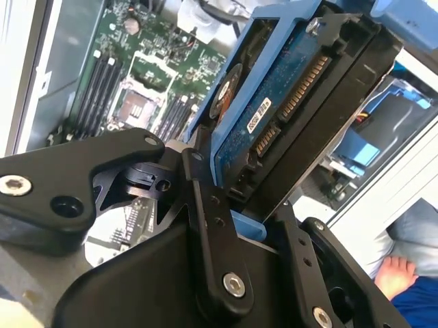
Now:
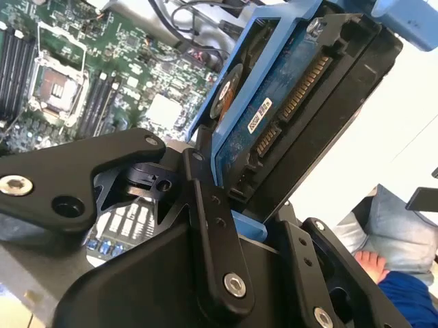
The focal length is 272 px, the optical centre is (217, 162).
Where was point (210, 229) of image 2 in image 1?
on the gripper
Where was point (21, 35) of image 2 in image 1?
[113, 62]
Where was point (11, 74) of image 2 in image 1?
[95, 97]
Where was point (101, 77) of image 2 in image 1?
[182, 99]
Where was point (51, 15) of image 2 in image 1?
[140, 43]
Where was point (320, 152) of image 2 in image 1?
on the gripper
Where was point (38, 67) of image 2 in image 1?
[121, 90]
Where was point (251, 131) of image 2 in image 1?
moved
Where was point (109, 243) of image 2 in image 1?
hidden
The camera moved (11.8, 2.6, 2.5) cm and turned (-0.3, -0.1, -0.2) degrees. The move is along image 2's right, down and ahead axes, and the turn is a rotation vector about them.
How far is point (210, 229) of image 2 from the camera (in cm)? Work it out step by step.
Same point in image 1: it moves with the camera, so can't triangulate
Depth by eye ≈ 7.8 cm
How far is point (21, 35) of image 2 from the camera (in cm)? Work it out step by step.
Same point in image 1: (113, 62)
Lens distortion: small
Corrected for the turn = (113, 62) rotated by (0.3, 0.1, 0.2) degrees = (114, 60)
Shift in x = 114 - 21 = 93 px
Pixels from centre = 114 - 217 = -103 px
Depth = (focal length · move right - pixels from centre · move ahead) / shift = (272 · 11.8 - (-103) · 2.5) / 93 = (3209.6 - (-257.5)) / 93 = 3467.1 / 93 = 37.3 cm
